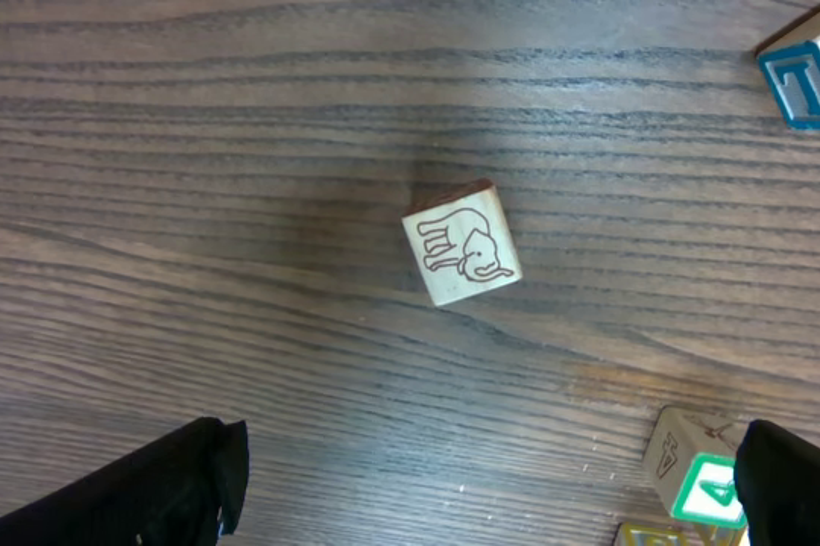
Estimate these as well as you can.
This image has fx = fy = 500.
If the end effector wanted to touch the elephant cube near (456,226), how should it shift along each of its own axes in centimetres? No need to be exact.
left by 0 cm; up by 2 cm; forward by 7 cm
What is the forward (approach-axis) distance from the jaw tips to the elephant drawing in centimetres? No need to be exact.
7 cm
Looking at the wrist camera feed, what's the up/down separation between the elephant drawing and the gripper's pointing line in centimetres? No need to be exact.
up by 1 cm
